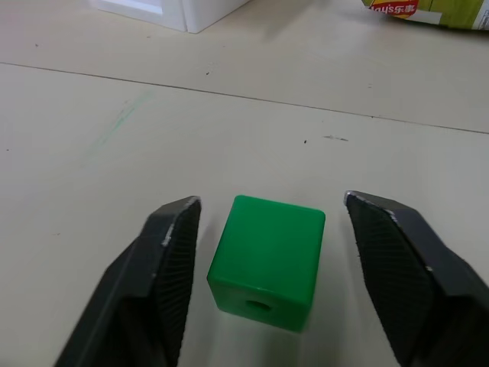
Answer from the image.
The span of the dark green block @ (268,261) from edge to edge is 0.028 meters.
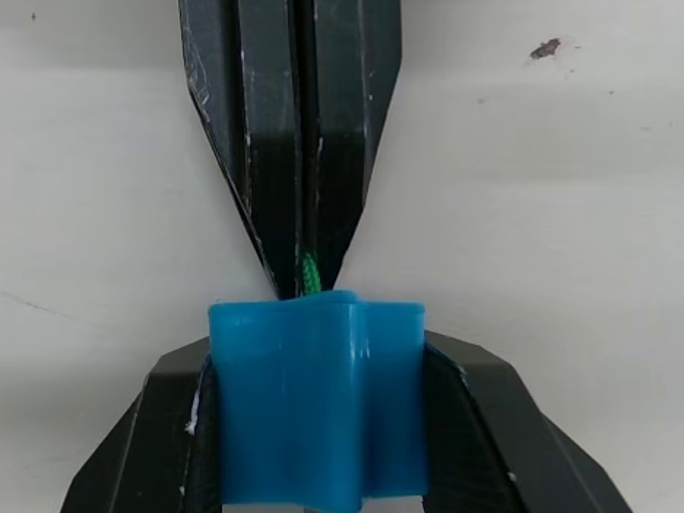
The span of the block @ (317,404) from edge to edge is 0.028 meters.
